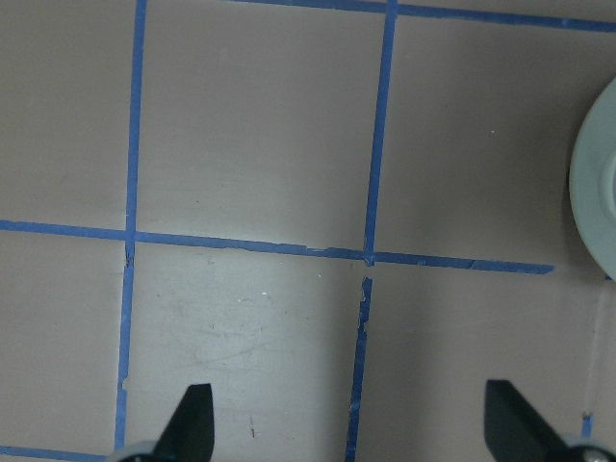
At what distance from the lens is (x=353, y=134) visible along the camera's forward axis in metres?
0.437

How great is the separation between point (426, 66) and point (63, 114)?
14.15 inches

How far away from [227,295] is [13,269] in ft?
0.723

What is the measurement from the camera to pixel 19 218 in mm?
449

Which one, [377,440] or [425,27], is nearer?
[425,27]

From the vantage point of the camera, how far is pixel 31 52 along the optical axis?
433 millimetres

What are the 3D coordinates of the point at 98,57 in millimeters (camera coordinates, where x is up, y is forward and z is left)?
(169, 433, 208)

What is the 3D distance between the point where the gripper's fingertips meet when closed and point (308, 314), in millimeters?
294

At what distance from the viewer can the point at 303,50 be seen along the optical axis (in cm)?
43.0

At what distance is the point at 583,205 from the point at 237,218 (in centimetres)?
33.4

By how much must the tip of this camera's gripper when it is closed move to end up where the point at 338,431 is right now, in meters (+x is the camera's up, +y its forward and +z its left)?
(-0.152, 0.303, -0.015)

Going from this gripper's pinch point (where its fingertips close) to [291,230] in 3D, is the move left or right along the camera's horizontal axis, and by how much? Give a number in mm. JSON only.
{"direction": "left", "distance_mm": 33}

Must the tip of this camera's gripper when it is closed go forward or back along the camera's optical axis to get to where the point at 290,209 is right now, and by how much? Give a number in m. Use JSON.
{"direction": "forward", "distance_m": 0.284}

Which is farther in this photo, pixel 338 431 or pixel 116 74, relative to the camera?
pixel 338 431

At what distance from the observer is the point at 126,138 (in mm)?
440

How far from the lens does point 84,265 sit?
1.482ft

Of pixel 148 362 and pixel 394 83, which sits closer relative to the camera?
pixel 394 83

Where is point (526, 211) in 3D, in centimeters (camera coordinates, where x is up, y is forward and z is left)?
(1.9, 44.1, -21.3)

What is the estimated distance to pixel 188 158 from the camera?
44.1 cm

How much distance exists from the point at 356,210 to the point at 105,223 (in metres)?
0.253

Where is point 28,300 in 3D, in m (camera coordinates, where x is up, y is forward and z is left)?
(-0.073, 0.456, 0.292)

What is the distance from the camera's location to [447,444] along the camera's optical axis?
0.463 meters

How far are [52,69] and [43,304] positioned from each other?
9.28 inches

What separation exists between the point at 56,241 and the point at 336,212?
28.5 cm

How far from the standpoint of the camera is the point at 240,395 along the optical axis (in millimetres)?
461
